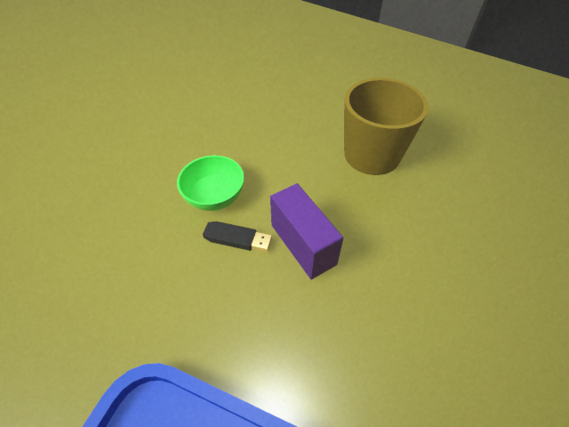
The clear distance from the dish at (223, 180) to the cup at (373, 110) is 8.8 centimetres.
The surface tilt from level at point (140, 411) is 0°.
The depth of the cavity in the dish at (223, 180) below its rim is 1.5 centimetres.
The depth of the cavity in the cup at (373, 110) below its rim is 5.1 centimetres.
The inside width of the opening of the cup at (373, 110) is 5.6 centimetres.
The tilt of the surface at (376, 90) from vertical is 6°.
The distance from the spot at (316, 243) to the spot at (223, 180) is 11.4 centimetres.
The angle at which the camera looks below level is 53°.
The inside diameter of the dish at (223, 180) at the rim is 4.8 centimetres.
